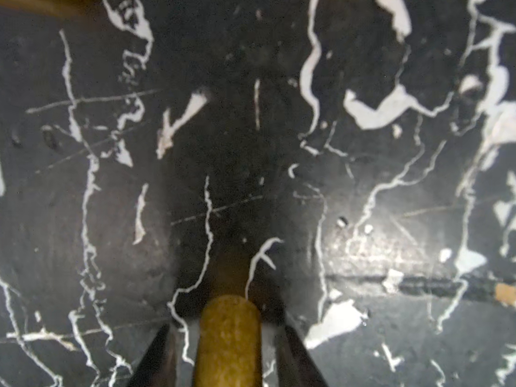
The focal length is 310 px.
[request] Would you say the gold glitter cap located at x=228, y=373 is less than 4 centimetres from the gripper's fingertips?
[reply] Yes.
